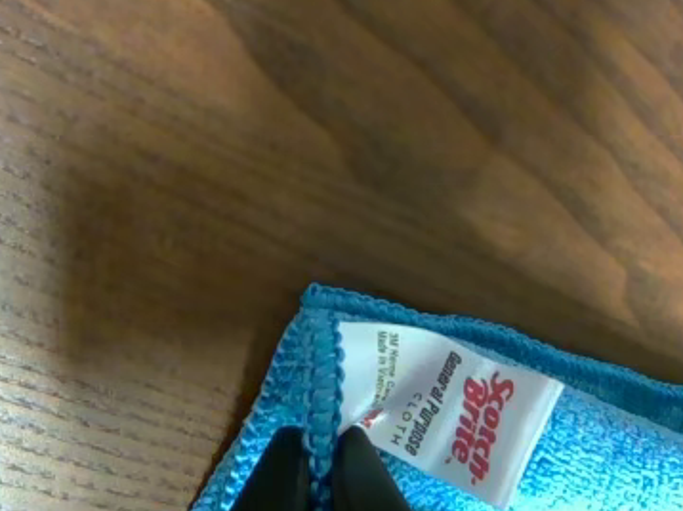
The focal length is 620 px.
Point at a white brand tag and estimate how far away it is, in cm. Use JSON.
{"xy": [449, 408], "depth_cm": 11.6}
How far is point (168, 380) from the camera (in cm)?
11.3
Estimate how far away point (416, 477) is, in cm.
12.6
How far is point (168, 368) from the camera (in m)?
0.11
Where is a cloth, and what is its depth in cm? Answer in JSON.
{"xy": [678, 485], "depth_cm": 14.6}
